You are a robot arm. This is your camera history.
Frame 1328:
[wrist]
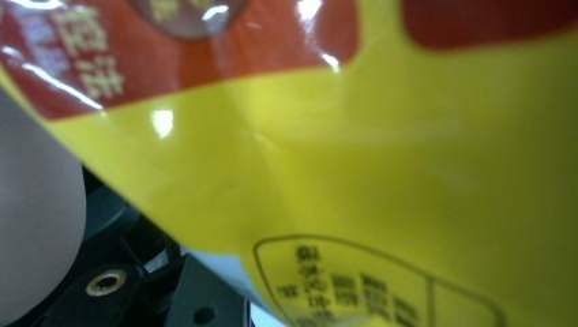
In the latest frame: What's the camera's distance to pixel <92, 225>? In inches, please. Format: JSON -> {"result_in": 10.4}
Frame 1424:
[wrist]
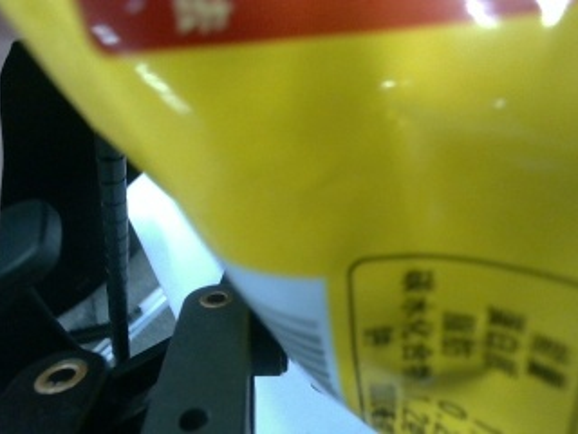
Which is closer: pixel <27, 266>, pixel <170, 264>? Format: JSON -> {"result": "pixel <27, 266>"}
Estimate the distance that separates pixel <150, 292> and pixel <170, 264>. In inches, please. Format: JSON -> {"result_in": 41.3}
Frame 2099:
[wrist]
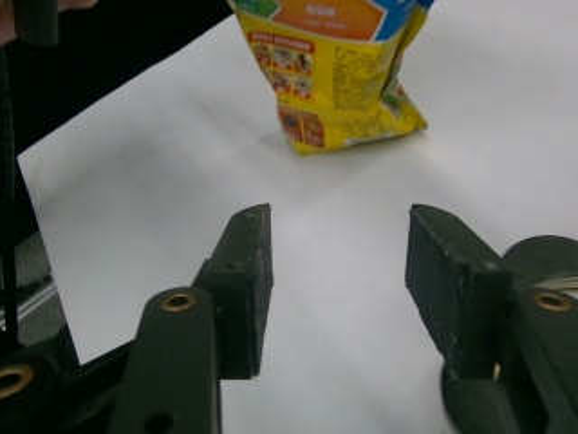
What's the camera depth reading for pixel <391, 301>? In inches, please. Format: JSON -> {"result_in": 8.5}
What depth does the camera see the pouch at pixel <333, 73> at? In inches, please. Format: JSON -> {"result_in": 9.1}
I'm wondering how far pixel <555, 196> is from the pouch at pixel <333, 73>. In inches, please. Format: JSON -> {"result_in": 5.8}
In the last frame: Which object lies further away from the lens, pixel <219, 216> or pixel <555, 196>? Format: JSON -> {"result": "pixel <219, 216>"}
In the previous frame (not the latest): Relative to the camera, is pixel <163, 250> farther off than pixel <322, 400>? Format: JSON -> {"result": true}
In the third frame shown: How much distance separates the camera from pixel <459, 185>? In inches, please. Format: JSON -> {"result_in": 9.7}
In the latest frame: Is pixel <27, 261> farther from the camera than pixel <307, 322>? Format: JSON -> {"result": true}
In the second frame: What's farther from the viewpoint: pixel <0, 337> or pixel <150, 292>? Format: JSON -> {"result": "pixel <150, 292>"}
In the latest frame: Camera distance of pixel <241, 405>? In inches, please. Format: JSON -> {"result_in": 8.4}
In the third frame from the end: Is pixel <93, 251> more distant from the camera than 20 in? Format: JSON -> {"result": false}
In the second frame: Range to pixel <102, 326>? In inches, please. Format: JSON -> {"result_in": 50.3}
